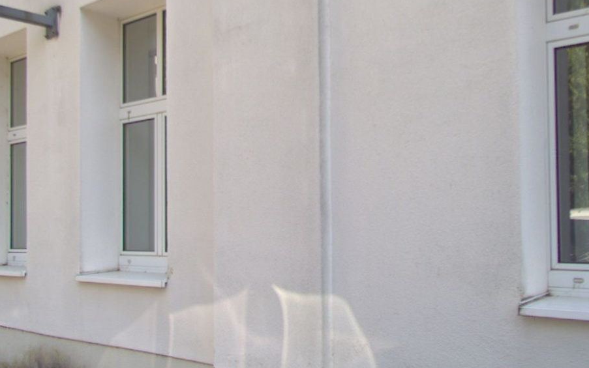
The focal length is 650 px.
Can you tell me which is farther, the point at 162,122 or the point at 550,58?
the point at 162,122

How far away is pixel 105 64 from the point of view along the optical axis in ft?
18.8

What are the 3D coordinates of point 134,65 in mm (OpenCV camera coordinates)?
(-1505, -1076, 6101)

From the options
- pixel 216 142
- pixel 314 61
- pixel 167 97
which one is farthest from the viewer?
pixel 167 97

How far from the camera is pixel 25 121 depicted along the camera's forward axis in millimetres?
7341

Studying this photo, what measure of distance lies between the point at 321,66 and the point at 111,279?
2.95 metres

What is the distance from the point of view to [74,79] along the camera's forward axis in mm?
5586

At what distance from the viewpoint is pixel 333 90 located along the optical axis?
3.87 metres

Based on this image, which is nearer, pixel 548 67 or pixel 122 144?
pixel 548 67

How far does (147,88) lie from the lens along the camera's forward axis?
244 inches

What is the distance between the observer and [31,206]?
6.70m

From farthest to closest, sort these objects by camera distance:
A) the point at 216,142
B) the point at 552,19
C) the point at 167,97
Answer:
the point at 167,97 > the point at 216,142 > the point at 552,19

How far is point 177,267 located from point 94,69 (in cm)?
185

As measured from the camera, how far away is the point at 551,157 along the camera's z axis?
11.1 feet

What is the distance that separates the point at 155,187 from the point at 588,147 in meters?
3.33

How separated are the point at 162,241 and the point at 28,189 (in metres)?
1.54

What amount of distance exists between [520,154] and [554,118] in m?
0.42

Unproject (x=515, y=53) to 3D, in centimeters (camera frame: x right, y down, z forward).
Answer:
(107, -61, 317)

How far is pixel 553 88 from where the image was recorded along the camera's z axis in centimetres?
342

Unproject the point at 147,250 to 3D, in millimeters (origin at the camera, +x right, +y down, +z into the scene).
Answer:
(-1392, 609, 6106)

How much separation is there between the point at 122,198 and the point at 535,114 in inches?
146

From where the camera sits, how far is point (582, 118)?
143 inches
